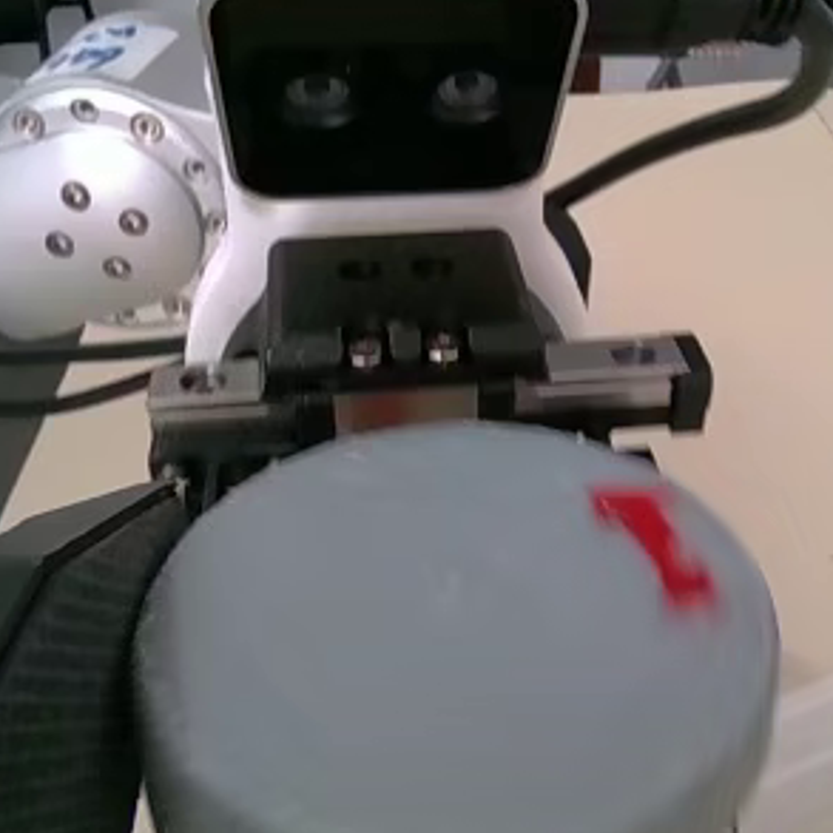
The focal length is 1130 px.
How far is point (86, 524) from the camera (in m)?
0.08
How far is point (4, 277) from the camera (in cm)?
23.5
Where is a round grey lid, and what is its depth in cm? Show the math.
Pixel: (456, 680)
Opposite edges: (140, 683), (774, 683)
Size in pixels = 774 - 140 = 634 px
Real size ~ 4.5 cm
Depth = focal length * real size / size in pixels = 1130 * 4.5 / 634 = 8.0 cm
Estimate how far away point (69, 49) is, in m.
0.24
